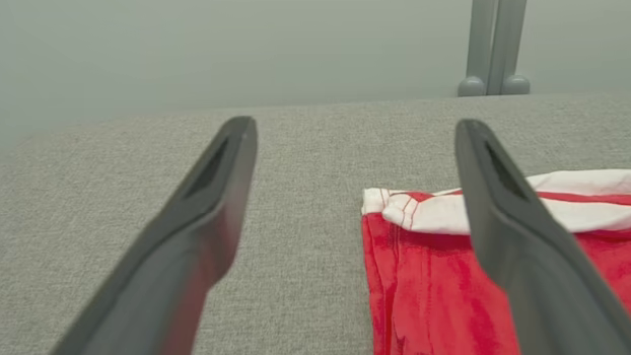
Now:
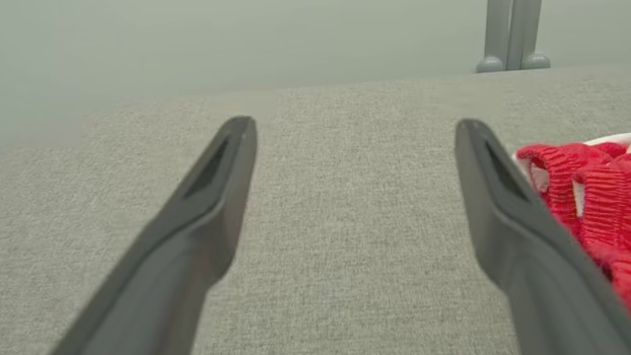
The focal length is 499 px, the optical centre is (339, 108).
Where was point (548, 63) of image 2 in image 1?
[527, 86]
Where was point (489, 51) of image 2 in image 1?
[471, 71]
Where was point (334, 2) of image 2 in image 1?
[320, 19]
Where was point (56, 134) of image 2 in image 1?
[37, 148]
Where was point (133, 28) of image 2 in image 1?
[118, 38]
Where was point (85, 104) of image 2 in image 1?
[66, 112]
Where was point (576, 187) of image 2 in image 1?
hidden
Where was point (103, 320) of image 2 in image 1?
on the gripper
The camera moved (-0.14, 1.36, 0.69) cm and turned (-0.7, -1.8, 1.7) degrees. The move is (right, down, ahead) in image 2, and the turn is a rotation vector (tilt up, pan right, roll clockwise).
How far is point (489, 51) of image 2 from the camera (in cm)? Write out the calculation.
In image 1: (471, 71)
Lens distortion: small
With the camera's turn undone = (471, 71) rotated by (0.7, 1.8, -1.7) degrees = (487, 60)
Parallax in y = 60 − 51 = 9 px, too small to triangulate
Depth ≈ 73.7 cm
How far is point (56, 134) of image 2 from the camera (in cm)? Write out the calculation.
In image 1: (37, 148)
Lens distortion: small
With the camera's turn undone = (37, 148) rotated by (0.7, 1.8, -1.7) degrees = (60, 150)
Parallax in y = 150 − 134 = 16 px
Pixels from centre = 150 − 108 = 42 px
Depth = (focal length × move down − pixels from centre × move ahead) ÷ parallax = (499 × 1.36 − 42 × 0.69) ÷ 16 = (678.64 − 28.98) ÷ 16 = 649.66 ÷ 16 = 40.6 cm
